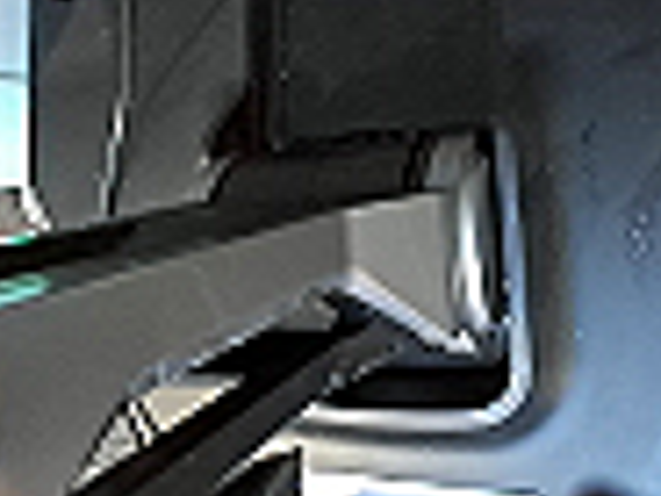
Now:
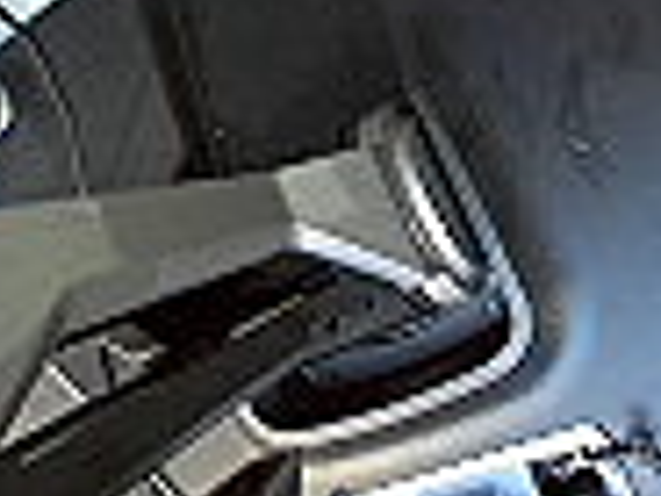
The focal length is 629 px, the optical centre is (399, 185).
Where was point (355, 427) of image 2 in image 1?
[331, 419]
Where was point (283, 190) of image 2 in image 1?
[349, 229]
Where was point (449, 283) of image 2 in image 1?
[466, 341]
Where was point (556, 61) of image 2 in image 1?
[651, 150]
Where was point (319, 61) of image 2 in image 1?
[411, 43]
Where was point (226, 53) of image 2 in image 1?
out of view
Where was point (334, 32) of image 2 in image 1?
[436, 20]
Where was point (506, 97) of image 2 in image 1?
[586, 164]
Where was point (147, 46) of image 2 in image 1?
out of view
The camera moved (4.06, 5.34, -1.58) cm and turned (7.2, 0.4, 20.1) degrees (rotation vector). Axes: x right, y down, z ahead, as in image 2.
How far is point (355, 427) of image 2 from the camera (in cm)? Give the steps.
Match in image 1: (331, 419)
Lens distortion: small
Without the rotation = (331, 419) rotated by (-7.2, -0.4, -20.1) degrees = (426, 523)
Shift in y = 523 - 427 = 96 px
Pixels from centre = 523 - 185 = 338 px
Depth = (focal length × move down - pixels from centre × move ahead) / shift = (629 × 5.34 - 338 × (-1.58)) / 96 = (3358.86 - (-534.04)) / 96 = 3892.9 / 96 = 40.6 cm
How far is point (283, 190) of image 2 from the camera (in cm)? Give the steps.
Match in image 1: (349, 229)
Lens distortion: small
Without the rotation = (349, 229) rotated by (-7.2, -0.4, -20.1) degrees = (376, 324)
Shift in y = 324 - 190 = 134 px
Pixels from centre = 324 - 185 = 139 px
Depth = (focal length × move down - pixels from centre × move ahead) / shift = (629 × 5.34 - 139 × (-1.58)) / 134 = (3358.86 - (-219.62)) / 134 = 3578.48 / 134 = 26.7 cm
